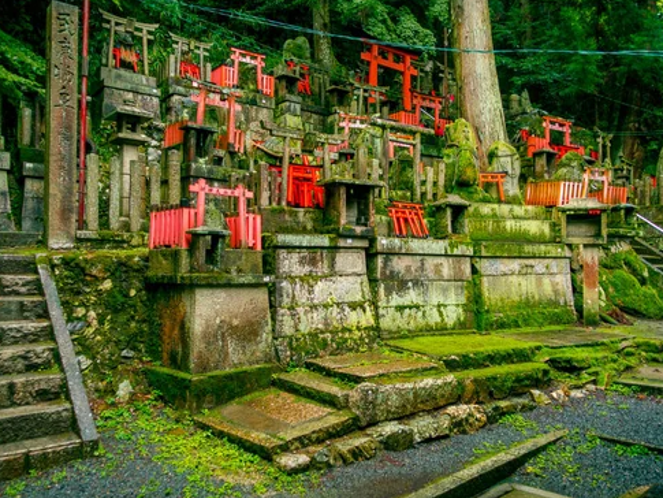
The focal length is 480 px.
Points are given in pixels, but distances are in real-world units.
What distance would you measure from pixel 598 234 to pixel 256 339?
7948 mm

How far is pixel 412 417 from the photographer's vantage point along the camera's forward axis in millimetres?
5422

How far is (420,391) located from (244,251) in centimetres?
268

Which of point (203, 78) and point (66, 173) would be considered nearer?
point (66, 173)

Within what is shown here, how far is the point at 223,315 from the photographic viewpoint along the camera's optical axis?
18.5 ft

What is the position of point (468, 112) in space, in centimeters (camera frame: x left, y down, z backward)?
(-404, -403, -1453)

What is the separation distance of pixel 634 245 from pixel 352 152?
1031cm

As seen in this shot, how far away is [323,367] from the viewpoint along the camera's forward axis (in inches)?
236

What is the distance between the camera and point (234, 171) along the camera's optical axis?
7539mm

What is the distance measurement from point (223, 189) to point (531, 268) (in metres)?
6.65

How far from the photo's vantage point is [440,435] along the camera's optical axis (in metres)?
5.22

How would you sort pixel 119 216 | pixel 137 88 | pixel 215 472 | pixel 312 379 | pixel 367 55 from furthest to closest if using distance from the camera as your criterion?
pixel 367 55
pixel 137 88
pixel 119 216
pixel 312 379
pixel 215 472

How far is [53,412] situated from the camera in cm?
433

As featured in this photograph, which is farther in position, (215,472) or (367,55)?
(367,55)

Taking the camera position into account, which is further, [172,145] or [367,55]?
[367,55]

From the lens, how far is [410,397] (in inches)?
214

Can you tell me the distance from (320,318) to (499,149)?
23.3ft

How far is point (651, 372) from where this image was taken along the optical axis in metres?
7.99

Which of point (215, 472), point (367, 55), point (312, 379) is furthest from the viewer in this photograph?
point (367, 55)

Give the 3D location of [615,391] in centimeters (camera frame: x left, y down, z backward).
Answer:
(-424, 214, -736)

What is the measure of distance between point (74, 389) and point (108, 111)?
10688 mm

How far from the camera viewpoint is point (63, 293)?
573 cm

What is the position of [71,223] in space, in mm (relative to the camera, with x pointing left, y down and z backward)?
(3477, -338, -6347)
